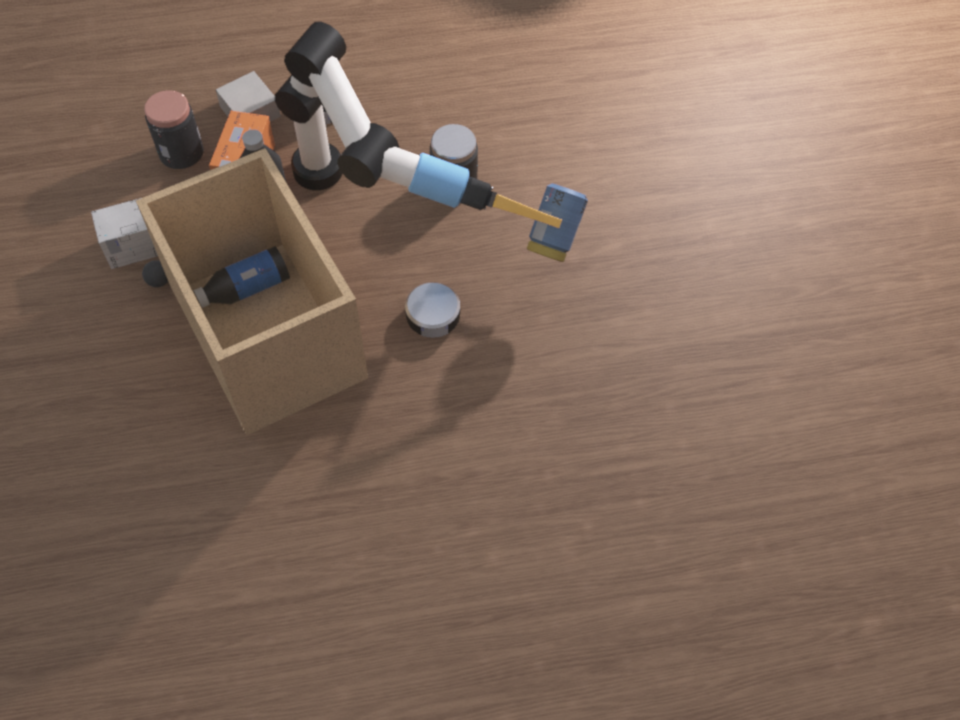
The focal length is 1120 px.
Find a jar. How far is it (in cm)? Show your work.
Position in the image: (173, 129)
Edge pixels: (161, 91), (186, 167)
Span in pixels = √((186 − 161)² + (167 − 91)²) = 80 px
True span ≈ 13.0 cm
Depth = focal length × true span / span in pixels = 1120 × 13.0 / 80 = 182.0 cm
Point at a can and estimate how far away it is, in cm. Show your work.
Position in the image: (432, 309)
Edge pixels: (432, 282), (432, 337)
Span in pixels = 337 − 282 = 55 px
True span ≈ 8.9 cm
Depth = focal length × true span / span in pixels = 1120 × 8.9 / 55 = 181.2 cm
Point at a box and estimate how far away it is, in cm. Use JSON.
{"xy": [248, 97], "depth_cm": 192.8}
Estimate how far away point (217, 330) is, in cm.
174.2
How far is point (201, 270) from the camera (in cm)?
177.1
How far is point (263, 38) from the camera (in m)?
2.059
